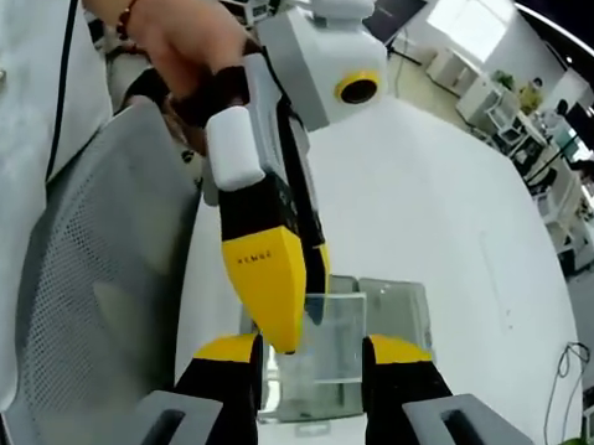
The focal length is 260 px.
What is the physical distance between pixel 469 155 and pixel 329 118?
797 millimetres

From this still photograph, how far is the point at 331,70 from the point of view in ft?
0.387

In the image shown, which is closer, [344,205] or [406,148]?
[344,205]

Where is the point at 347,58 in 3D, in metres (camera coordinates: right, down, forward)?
(0.025, -0.084, 0.114)

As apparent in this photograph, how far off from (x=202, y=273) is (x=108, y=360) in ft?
0.504

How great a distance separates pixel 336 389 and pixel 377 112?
2.126ft

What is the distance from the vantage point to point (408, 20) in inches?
21.83

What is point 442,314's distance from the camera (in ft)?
1.171

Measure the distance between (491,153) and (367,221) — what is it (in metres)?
0.856

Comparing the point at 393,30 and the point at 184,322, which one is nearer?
the point at 184,322

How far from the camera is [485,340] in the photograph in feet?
1.151

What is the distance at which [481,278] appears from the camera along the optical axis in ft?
1.407

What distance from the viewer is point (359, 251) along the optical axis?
14.84 inches

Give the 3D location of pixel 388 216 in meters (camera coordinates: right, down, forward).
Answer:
(0.159, -0.011, 0.435)

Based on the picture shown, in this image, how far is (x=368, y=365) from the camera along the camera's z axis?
0.083 m

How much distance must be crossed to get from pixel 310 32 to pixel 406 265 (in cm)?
36.6

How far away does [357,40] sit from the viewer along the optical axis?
4.39 inches

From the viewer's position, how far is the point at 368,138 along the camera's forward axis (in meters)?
0.549

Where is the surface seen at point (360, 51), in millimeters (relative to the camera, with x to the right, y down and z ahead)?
(32, -89, 113)

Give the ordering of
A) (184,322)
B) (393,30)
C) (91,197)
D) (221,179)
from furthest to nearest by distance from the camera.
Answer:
(393,30) > (184,322) > (91,197) > (221,179)

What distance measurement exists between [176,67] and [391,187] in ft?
1.415

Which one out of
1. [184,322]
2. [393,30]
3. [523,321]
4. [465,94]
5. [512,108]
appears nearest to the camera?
[184,322]

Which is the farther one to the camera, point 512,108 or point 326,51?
point 512,108
